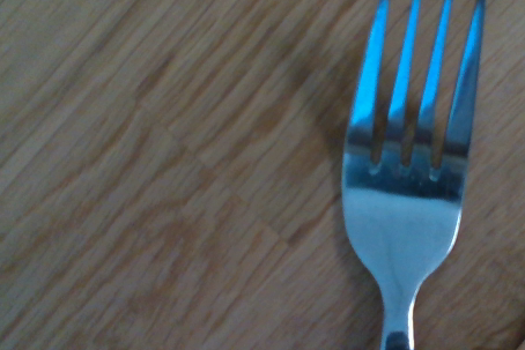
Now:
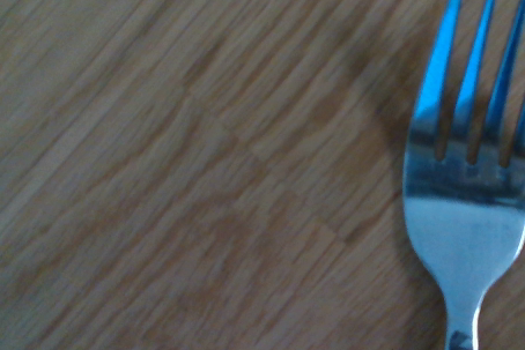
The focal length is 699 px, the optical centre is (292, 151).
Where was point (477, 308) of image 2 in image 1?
[412, 301]
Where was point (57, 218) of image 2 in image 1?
[13, 226]
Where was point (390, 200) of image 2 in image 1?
[330, 202]
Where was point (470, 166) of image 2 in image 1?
[404, 168]
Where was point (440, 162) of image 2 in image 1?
[375, 165]
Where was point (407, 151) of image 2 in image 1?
[345, 156]
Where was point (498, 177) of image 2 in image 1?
[431, 177]
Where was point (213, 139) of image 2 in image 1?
[162, 148]
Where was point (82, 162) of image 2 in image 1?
[38, 172]
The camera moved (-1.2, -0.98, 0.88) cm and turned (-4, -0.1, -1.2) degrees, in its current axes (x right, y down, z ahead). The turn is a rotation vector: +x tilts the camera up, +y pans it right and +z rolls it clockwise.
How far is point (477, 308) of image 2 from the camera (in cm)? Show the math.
Same point in image 1: (412, 301)
Lens distortion: small
Without the rotation = (412, 301) rotated by (4, 0.1, 1.2) degrees = (409, 253)
Parallax in x = 409 - 477 = -68 px
Pixels from centre = 409 - 292 = 117 px
Depth = (focal length · move right - pixels from centre · move ahead) / parallax = (699 · (-1.2) - 117 · 0.88) / (-68) = (-838.8 - 102.96) / (-68) = -941.76 / (-68) = 13.8 cm
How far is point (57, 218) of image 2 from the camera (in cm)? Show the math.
Same point in image 1: (13, 226)
Lens distortion: small
Without the rotation = (13, 226) rotated by (4, 0.1, 1.2) degrees = (15, 171)
Parallax in y = 171 - 218 = -47 px
Pixels from centre = 171 - 151 = 20 px
Depth = (focal length · move down - pixels from centre · move ahead) / parallax = (699 · (-0.98) - 20 · 0.88) / (-47) = (-685.02 - 17.6) / (-47) = -702.62 / (-47) = 14.9 cm
